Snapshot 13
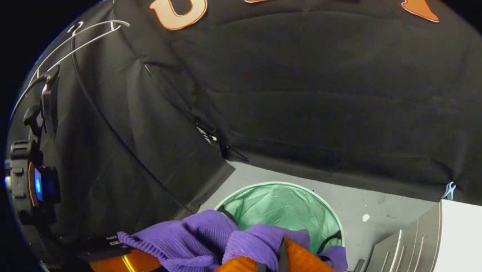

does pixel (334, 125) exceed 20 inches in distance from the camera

yep

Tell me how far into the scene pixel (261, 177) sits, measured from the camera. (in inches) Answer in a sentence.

From where the picture was taken, pixel (261, 177) is about 43.1 inches away.

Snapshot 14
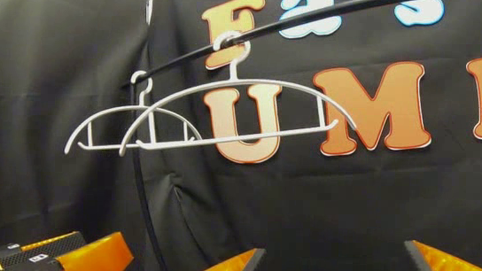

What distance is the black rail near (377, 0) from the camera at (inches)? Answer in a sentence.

From where the picture was taken, the black rail near (377, 0) is about 11.6 inches away.

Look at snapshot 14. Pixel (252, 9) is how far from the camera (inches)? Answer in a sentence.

In camera coordinates, pixel (252, 9) has a depth of 40.5 inches.

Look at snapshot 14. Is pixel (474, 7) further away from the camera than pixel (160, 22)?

nope

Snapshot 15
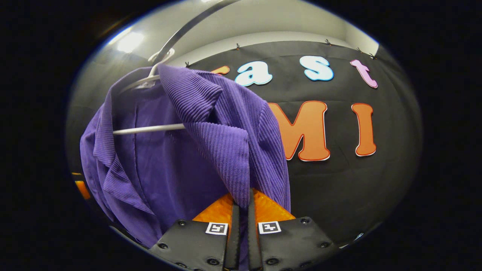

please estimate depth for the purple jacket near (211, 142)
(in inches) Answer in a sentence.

The distance from the camera to the purple jacket near (211, 142) is 4.2 inches.

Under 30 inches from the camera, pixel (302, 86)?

yep

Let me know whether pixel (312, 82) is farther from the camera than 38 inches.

nope

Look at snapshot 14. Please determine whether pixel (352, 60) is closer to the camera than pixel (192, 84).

yep

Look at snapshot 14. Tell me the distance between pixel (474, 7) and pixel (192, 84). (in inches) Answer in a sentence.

The estimated distance from pixel (192, 84) to pixel (474, 7) is 45.2 inches.

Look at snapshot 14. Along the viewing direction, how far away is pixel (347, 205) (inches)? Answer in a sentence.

The distance between the camera and pixel (347, 205) comes out to 35.3 inches.

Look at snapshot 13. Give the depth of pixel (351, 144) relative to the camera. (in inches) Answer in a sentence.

The z-distance from the camera to pixel (351, 144) is 27.8 inches.

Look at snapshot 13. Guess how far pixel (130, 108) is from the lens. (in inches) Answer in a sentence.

Pixel (130, 108) is at a depth of 33.2 inches.

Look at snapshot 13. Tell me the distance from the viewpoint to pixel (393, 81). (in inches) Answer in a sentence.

The estimated depth of pixel (393, 81) from the camera is 17.1 inches.

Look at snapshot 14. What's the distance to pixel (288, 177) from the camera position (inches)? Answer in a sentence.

The photo places pixel (288, 177) at a depth of 39.1 inches.

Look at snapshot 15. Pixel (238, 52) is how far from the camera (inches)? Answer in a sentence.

Pixel (238, 52) has a depth from the camera of 28.3 inches.

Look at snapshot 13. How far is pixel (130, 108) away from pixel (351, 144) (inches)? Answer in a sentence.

Pixel (130, 108) and pixel (351, 144) are 44.7 inches apart.

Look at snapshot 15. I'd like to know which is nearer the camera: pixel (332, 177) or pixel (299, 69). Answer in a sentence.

Comparing pixel (332, 177) with pixel (299, 69), the nearer to the camera is pixel (332, 177).

